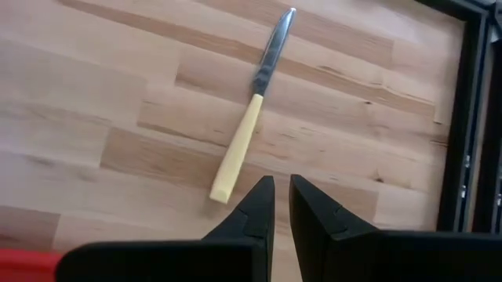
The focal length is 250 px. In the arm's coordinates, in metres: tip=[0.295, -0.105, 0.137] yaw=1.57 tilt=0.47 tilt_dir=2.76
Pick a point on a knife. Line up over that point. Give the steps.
Knife: pixel (251, 110)
Going straight down, the gripper lands at: (239, 171)
Error right in the image ≈ 0.011 m
Error up in the image ≈ 0.060 m
Image right, in the arm's axes = (cos(yaw), sin(yaw)) = (cos(1.57), sin(1.57)) = (0.001, 1.000)
Image up, in the arm's axes = (-sin(yaw), cos(yaw)) = (-1.000, 0.001)
Move = error right × image right + error up × image up = 0.011 × (0.001, 1.000) + 0.060 × (-1.000, 0.001) = (-0.060, 0.011) m
Target = tip + move = (0.295, -0.105) + (-0.060, 0.011) = (0.235, -0.094) m
Length of the move = √((-0.060)² + 0.011²) = 0.061 m
Already lined up (within 0.02 m)? 0.061 ≥ 0.02, so no
